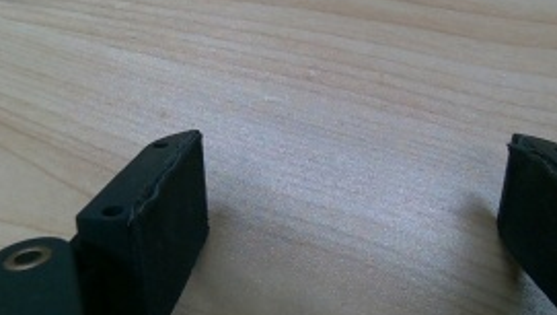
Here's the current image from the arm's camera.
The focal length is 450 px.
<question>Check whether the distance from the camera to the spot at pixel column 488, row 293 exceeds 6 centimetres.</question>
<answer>Yes.</answer>
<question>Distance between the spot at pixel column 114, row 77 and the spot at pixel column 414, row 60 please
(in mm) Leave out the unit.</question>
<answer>85</answer>
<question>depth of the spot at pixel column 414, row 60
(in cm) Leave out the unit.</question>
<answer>12.5</answer>
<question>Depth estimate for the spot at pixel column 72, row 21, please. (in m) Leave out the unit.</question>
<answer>0.140</answer>
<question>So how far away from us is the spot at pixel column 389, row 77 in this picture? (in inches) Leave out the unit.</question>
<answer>4.8</answer>
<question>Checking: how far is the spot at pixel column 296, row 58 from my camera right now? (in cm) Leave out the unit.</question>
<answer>12.8</answer>
